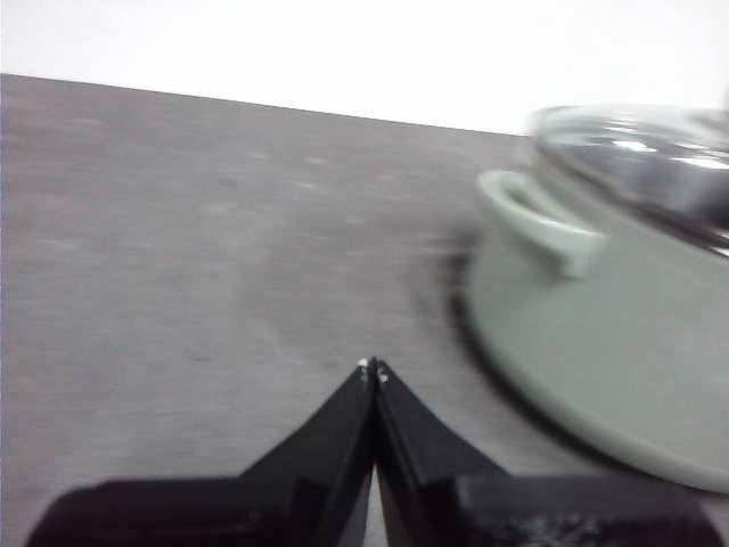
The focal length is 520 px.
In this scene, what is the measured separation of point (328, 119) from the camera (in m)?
0.713

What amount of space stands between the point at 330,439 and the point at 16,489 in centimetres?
19.1

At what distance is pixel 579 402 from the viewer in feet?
0.853

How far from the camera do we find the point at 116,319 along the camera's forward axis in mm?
302

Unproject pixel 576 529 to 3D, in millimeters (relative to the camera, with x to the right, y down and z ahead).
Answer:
(21, 26, 53)

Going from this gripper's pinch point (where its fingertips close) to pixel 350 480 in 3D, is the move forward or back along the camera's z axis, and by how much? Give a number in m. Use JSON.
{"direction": "back", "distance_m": 0.040}

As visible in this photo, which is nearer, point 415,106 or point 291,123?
point 291,123

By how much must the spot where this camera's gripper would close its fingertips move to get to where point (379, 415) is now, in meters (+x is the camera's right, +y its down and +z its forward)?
(0.001, 0.002, -0.028)

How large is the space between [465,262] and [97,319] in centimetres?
27.9

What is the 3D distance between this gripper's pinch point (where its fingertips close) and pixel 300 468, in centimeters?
5.3

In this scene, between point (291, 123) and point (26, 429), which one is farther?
point (291, 123)

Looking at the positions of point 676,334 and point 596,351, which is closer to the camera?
point 676,334

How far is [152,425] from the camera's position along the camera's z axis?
0.247m

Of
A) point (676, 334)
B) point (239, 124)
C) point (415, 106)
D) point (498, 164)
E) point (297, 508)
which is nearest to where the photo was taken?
point (297, 508)

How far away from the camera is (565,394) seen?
0.264 meters

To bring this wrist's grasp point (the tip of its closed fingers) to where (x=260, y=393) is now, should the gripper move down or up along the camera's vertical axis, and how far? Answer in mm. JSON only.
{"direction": "down", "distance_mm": 37}

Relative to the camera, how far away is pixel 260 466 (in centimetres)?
8.3

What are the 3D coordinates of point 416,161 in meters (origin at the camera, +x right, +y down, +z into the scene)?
(0.054, -0.140, 0.641)

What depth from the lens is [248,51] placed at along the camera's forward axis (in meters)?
0.669

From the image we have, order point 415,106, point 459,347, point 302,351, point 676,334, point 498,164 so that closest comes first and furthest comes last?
point 676,334 < point 302,351 < point 459,347 < point 498,164 < point 415,106

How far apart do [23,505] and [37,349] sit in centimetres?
9.4

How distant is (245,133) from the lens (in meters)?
0.605

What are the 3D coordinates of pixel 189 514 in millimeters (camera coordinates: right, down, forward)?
(-19, 24, 53)

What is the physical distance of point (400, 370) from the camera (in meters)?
0.312

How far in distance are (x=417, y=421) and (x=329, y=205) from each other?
1.318ft

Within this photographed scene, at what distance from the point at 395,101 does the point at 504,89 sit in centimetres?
16.8

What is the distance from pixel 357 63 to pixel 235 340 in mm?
522
